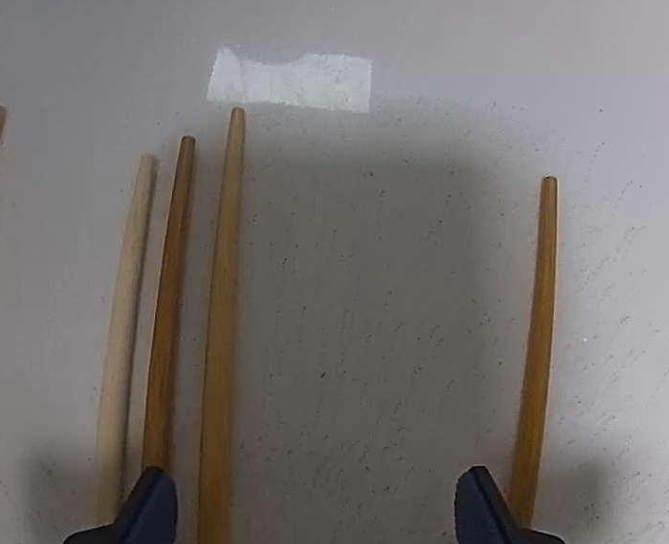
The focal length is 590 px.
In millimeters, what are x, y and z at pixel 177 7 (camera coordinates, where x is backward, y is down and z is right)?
(-190, -96, -55)

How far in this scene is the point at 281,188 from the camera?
0.163 meters

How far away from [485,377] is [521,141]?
0.251 feet

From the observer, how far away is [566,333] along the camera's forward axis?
0.152 metres

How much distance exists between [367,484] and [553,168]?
109 mm

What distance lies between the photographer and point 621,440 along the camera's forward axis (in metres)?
0.141

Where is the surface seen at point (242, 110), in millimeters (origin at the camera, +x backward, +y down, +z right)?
(-173, -49, -28)

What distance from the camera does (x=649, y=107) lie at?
186 millimetres

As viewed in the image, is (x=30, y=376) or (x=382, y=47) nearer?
(x=30, y=376)

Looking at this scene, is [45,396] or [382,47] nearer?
[45,396]

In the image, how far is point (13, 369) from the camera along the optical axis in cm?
14.0

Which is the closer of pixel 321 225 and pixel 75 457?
pixel 75 457

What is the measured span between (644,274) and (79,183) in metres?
0.171

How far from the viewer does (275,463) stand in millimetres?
135

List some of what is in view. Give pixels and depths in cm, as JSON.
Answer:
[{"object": "lone chopstick", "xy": [532, 362], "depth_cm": 14.8}, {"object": "blue-dotted chopstick", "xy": [216, 401], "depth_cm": 14.0}]

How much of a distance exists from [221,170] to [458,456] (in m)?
0.101

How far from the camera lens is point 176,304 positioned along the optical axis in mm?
149

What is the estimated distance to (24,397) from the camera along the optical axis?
5.41 inches
